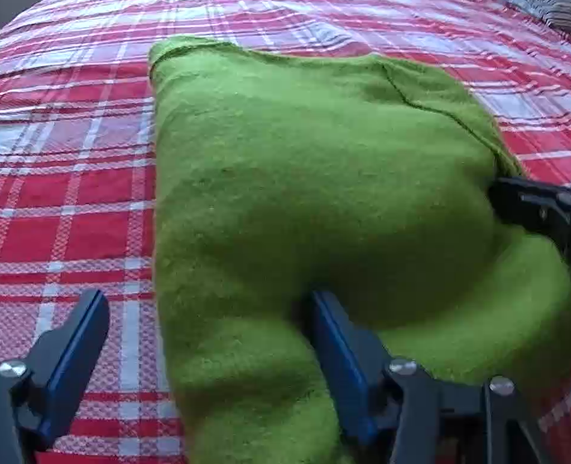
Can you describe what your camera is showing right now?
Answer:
A soft green cloth item, possibly a folded garment, lies on a red and white plaid fabric surface. Dark gripper fingers reach in from the lower left, the bottom and the right edge, with some pressing into or touching the green cloth.
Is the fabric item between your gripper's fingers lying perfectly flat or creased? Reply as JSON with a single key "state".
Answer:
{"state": "creased"}
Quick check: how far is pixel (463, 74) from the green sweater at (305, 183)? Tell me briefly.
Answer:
About 0.335 metres apart.
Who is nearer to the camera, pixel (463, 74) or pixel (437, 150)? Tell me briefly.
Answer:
That's pixel (437, 150).
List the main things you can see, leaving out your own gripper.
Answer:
Green cloth item, red and white plaid fabric
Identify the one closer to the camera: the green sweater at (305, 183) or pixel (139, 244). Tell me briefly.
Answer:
The green sweater at (305, 183) sits closer.
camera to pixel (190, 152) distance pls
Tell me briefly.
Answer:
Approximately 0.137 metres.
